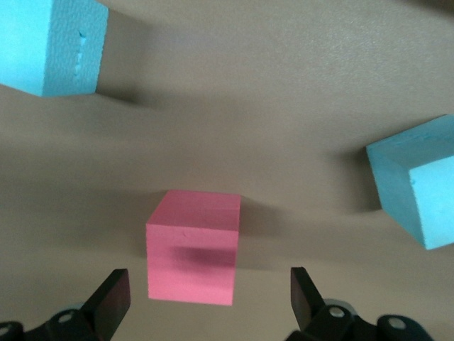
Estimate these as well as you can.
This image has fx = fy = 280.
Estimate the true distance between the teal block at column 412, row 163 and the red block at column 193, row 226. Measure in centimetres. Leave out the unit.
13.6
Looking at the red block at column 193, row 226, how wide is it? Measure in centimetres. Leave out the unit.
5.6
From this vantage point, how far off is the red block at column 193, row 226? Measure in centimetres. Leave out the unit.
16.9
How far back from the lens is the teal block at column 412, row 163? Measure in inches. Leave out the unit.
6.3
